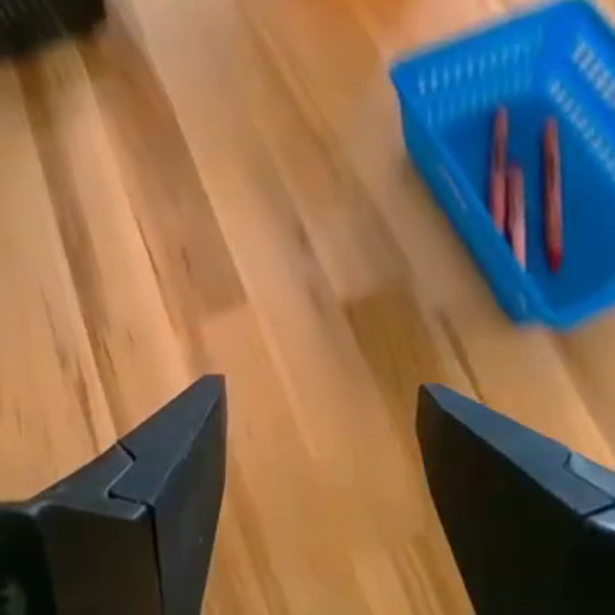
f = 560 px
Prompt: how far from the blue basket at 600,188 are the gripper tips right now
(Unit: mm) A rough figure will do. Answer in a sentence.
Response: Measured from the fingertips, the blue basket at 600,188 is 267 mm away.

